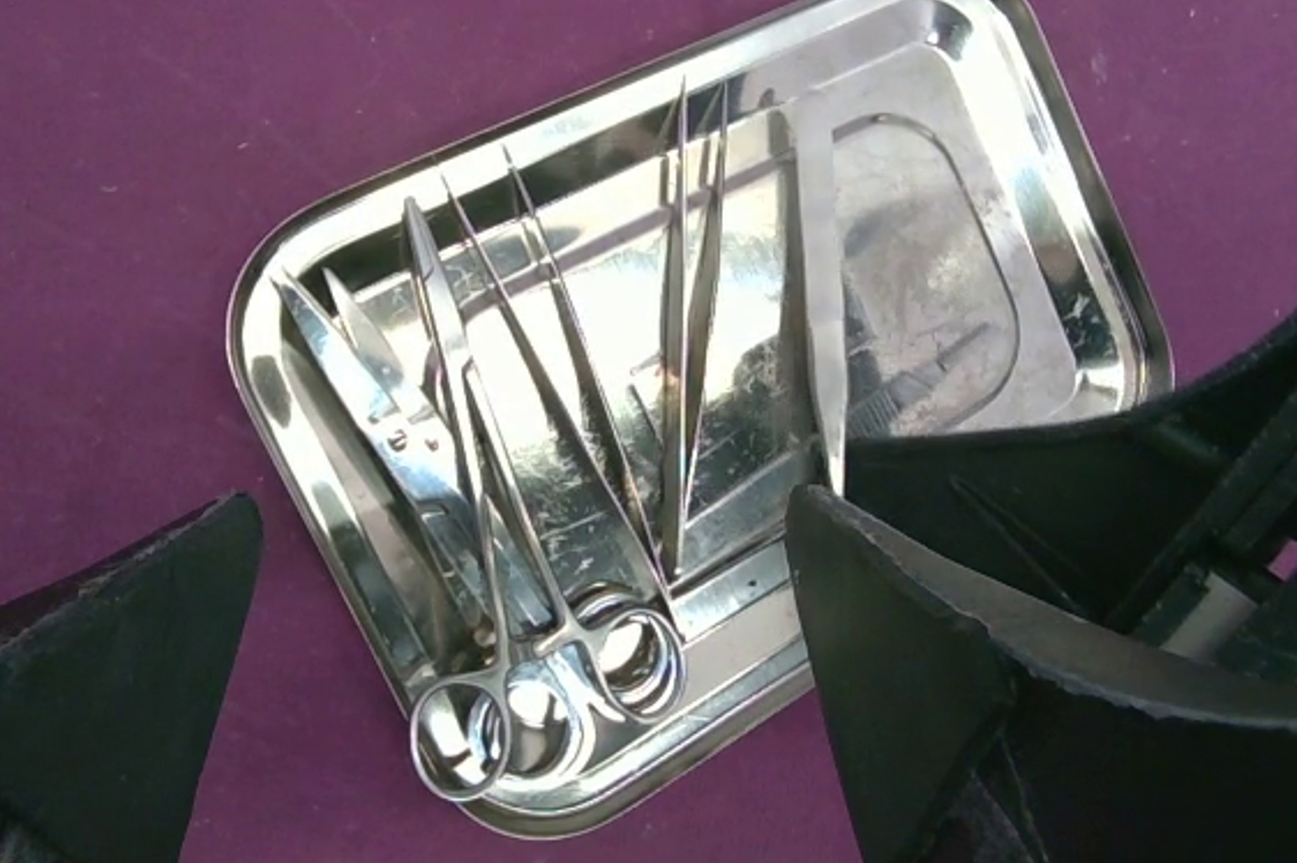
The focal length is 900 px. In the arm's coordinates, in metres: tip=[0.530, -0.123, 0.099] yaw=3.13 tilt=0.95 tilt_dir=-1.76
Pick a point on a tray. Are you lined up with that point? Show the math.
Tray: pixel (998, 298)
Spot straight below the gripper: (461, 479)
Offset right in the image ≈ 0.159 m
Offset up in the image ≈ 0.052 m
Image right, in the arm's axes = (cos(yaw), sin(yaw)) = (cos(3.13), sin(3.13)) = (-1.000, 0.012)
Image up, in the arm's axes = (-sin(yaw), cos(yaw)) = (-0.012, -1.000)
Move = offset right * image right + offset up * image up = 0.159 * (-1.000, 0.012) + 0.052 * (-0.012, -1.000) = (-0.160, -0.050) m
New position = tip + move = (0.530, -0.123) + (-0.160, -0.050) = (0.370, -0.173) m
Distance to move = sqrt((-0.160)^2 + (-0.050)^2) = 0.168 m
Lined up (within 0.02 m)? 0.168 >= 0.02, so no
